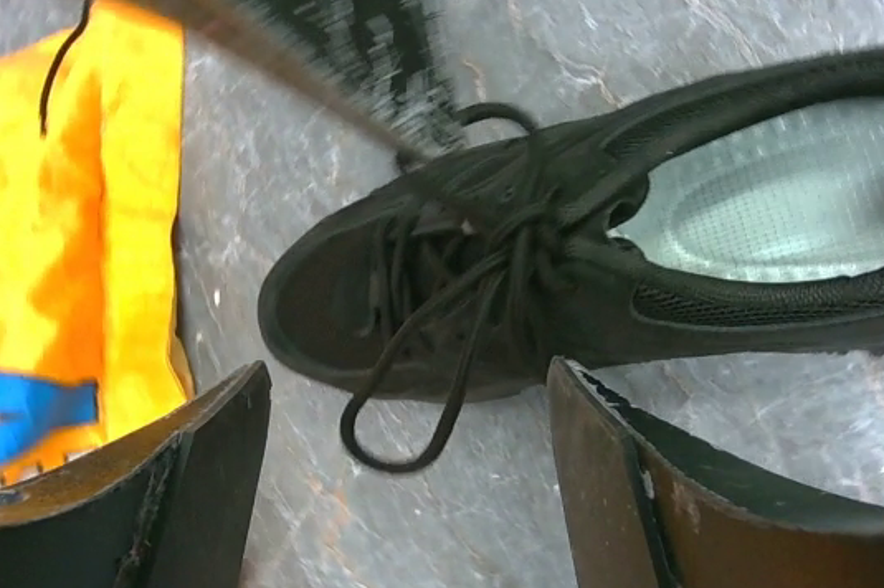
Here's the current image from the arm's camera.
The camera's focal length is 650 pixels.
Splitting the image down the middle and listing items per half, on which half's list, left or right, does the shoe at (749, 210) not appear?
(A) left (B) right
(A)
With x increasing rightward, is the step dx from the shoe at (749, 210) to the image centre positive?
(A) no (B) yes
(A)
Hand placement for shoving the pale insole at (820, 194) toward the gripper: right or left side of it, from the camera's view?
(A) right (B) left
(A)
